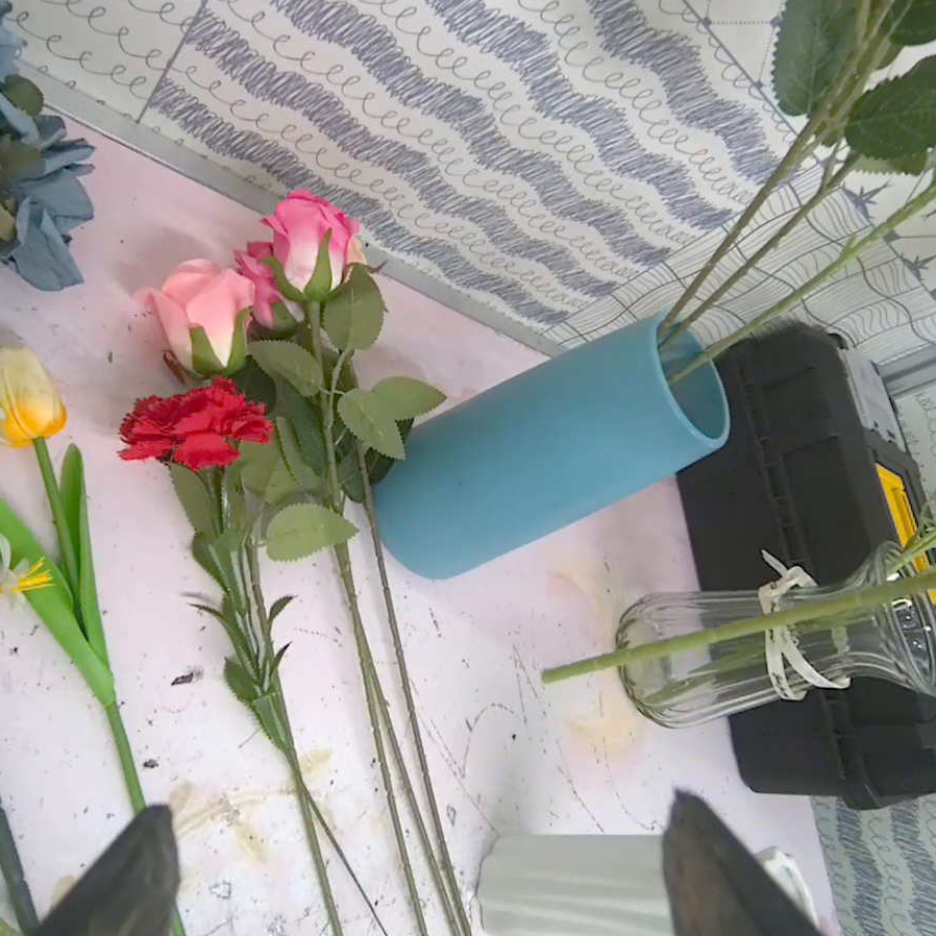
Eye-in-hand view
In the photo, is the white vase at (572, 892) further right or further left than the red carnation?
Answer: right
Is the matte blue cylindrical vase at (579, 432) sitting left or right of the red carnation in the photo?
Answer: right
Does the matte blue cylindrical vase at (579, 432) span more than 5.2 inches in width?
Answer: no
